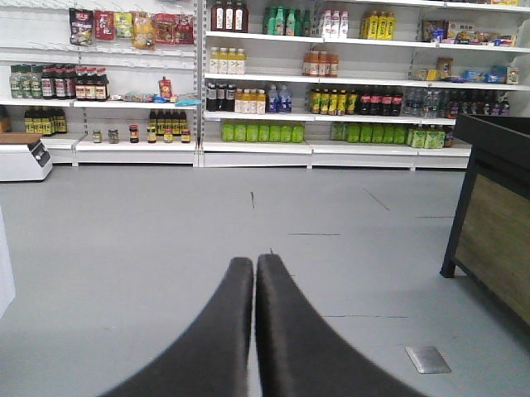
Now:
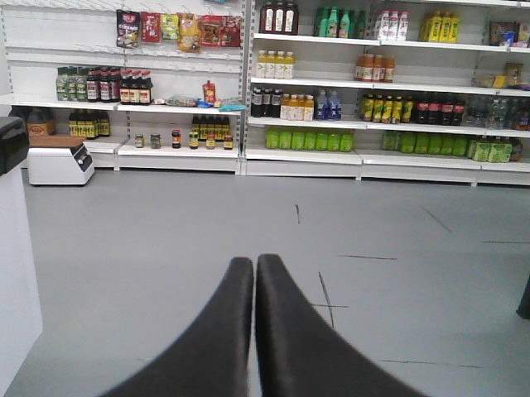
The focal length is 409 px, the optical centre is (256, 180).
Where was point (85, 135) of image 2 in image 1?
[42, 132]
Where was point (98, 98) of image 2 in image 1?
[54, 95]
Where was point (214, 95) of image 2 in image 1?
[169, 91]
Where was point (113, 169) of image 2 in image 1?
[71, 164]
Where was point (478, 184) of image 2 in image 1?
[416, 169]
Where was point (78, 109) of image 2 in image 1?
[33, 106]
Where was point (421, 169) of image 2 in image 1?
[365, 156]
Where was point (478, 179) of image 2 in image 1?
[416, 164]
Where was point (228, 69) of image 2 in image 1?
[183, 65]
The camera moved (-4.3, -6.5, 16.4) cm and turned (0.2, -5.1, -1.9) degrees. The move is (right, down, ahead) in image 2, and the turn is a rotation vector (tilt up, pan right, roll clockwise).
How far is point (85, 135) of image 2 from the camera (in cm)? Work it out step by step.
In image 1: (42, 132)
Lens distortion: small
Corrected for the turn = (42, 132) rotated by (-0.2, 5.1, 1.9) degrees = (88, 129)
Disparity in y = 129 - 135 = -6 px, too small to triangulate
Estimated depth ~ 312.5 cm
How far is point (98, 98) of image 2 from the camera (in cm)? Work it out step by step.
In image 1: (54, 95)
Lens distortion: small
Corrected for the turn = (54, 95) rotated by (-0.2, 5.1, 1.9) degrees = (100, 94)
Disparity in y = 94 - 98 = -4 px, too small to triangulate
Estimated depth ~ 299.0 cm
